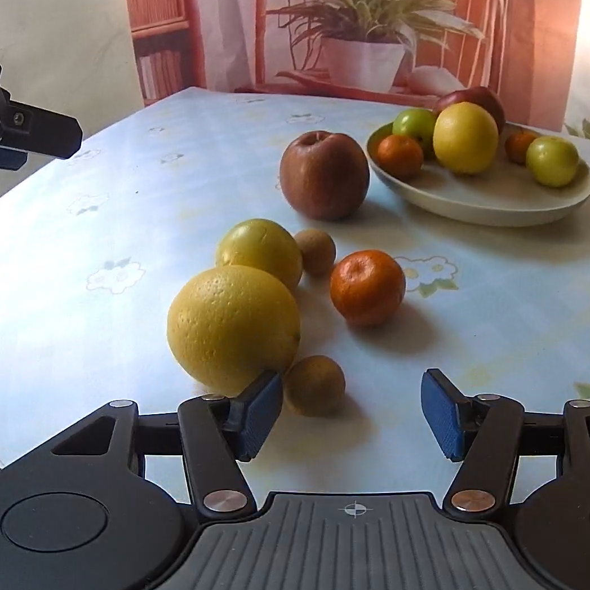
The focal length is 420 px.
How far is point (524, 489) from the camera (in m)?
0.132
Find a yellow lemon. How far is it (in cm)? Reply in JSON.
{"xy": [233, 323], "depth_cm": 16.2}
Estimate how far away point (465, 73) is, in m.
0.563
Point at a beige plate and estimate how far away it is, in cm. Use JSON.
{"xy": [502, 196], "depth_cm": 31.6}
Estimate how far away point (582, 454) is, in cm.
6.4
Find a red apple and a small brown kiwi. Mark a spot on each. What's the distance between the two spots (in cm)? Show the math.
Red apple: pixel (324, 168), depth: about 26.6 cm
Small brown kiwi: pixel (314, 382), depth: about 16.9 cm
Gap across the image: about 11.4 cm
Depth gap = 26.6 - 16.9 = 9.7 cm
Distance = sqrt(gap across the image^2 + depth gap^2) = sqrt(11.4^2 + 9.7^2) = 15.0 cm
